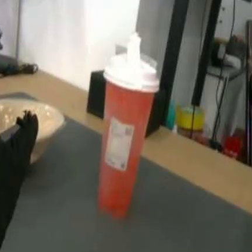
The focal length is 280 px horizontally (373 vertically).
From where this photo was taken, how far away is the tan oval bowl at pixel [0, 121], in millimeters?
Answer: Around 560 millimeters.
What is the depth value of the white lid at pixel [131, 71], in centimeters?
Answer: Around 42.3 centimeters.
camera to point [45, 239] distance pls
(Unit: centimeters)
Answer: Around 40.6 centimeters.
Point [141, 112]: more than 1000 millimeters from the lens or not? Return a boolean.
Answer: False
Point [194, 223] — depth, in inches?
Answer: Around 20.2 inches.
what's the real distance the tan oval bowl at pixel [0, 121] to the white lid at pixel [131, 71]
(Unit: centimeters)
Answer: Around 29.5 centimeters.
